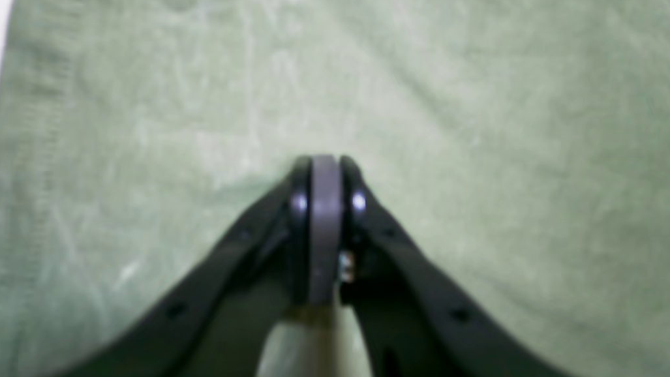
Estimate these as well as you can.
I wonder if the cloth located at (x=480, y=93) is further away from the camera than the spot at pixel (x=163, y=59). yes
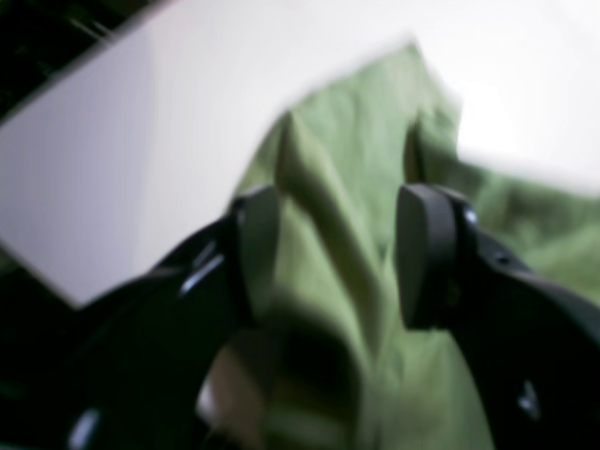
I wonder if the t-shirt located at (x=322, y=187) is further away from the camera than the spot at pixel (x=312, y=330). yes
